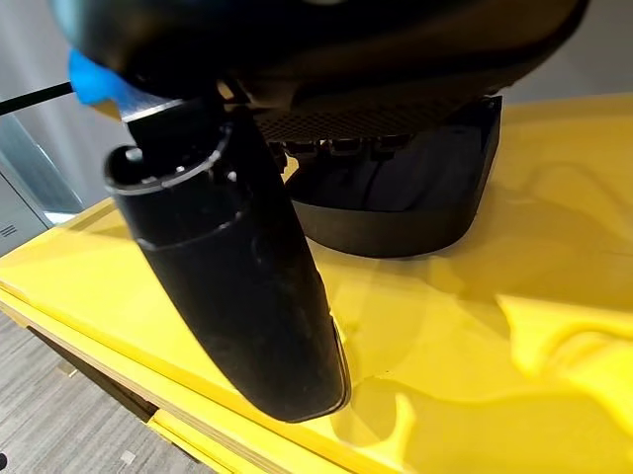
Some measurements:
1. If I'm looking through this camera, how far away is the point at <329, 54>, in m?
0.045 metres
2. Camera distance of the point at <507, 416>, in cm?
12.6 centimetres
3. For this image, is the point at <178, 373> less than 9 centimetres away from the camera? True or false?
False
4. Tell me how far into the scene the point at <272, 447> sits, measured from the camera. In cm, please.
13.3 centimetres
